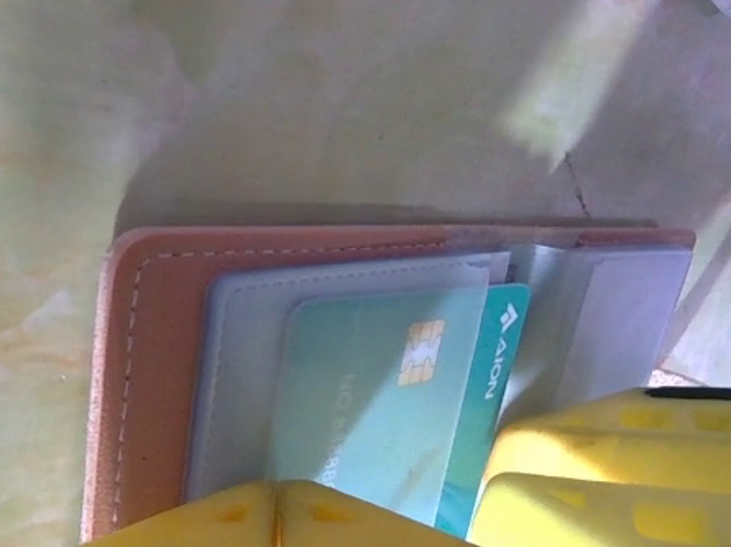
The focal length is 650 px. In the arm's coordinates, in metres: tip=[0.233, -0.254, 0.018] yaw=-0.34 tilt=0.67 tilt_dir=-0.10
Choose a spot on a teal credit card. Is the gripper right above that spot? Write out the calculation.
Teal credit card: at (375, 370)
Where the gripper would land: (278, 472)
Offset right in the image ~ 0.016 m
Offset up in the image ~ 0.012 m
Image right, in the arm's axes = (cos(yaw), sin(yaw)) = (cos(-0.34), sin(-0.34)) = (0.943, -0.333)
Image up, in the arm's axes = (-sin(yaw), cos(yaw)) = (0.333, 0.943)
Move = offset right * image right + offset up * image up = 0.016 * (0.943, -0.333) + 0.012 * (0.333, 0.943) = (0.019, 0.006) m
New position = tip + move = (0.233, -0.254) + (0.019, 0.006) = (0.252, -0.248) m
Length of the move = sqrt(0.019**2 + 0.006**2) = 0.01992 m
Lined up (within 0.02 m)? 0.01992 < 0.02, so yes
